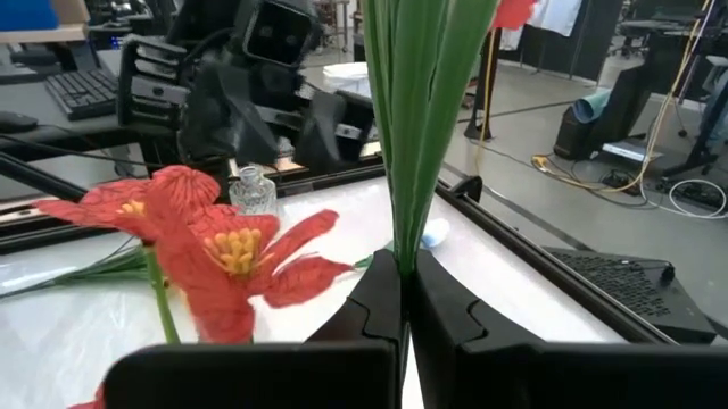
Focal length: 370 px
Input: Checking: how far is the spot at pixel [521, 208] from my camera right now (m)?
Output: 2.28
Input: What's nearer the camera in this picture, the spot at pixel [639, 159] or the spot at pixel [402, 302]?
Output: spot at pixel [402, 302]
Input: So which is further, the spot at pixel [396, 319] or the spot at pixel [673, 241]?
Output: spot at pixel [673, 241]
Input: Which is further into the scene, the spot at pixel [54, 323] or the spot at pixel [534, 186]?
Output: spot at pixel [534, 186]
